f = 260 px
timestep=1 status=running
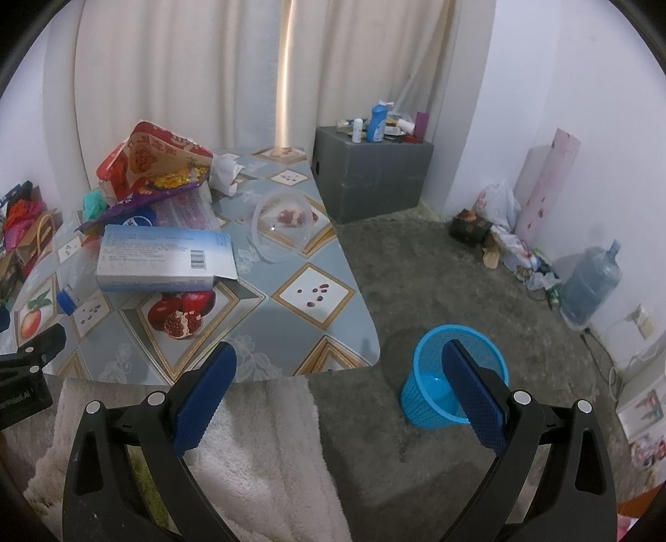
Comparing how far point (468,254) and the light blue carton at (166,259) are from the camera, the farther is point (468,254).
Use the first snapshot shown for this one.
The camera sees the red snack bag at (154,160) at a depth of 10 in.
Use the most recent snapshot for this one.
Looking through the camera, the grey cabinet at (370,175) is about 44 in away.
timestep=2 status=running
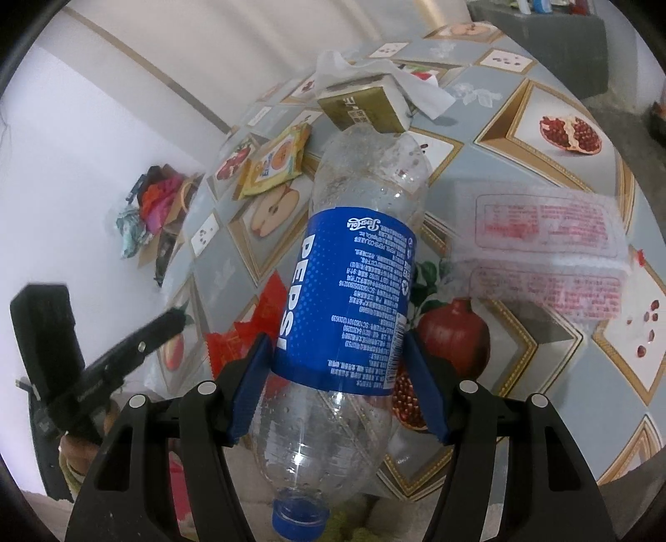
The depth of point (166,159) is 42 in.
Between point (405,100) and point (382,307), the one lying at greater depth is point (405,100).
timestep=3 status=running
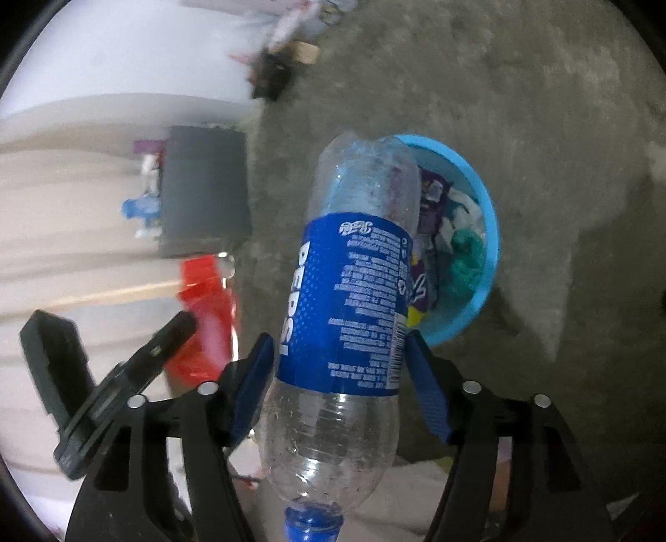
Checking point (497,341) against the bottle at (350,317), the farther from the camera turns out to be point (497,341).
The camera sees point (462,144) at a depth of 15 in.
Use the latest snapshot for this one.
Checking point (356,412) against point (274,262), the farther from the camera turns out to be point (274,262).
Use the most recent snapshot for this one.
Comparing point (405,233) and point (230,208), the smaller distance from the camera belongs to point (405,233).
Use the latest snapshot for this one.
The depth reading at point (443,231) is 14 in.
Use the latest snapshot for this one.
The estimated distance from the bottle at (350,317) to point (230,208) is 41 in.
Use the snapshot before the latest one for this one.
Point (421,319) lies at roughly 5 in from the camera.
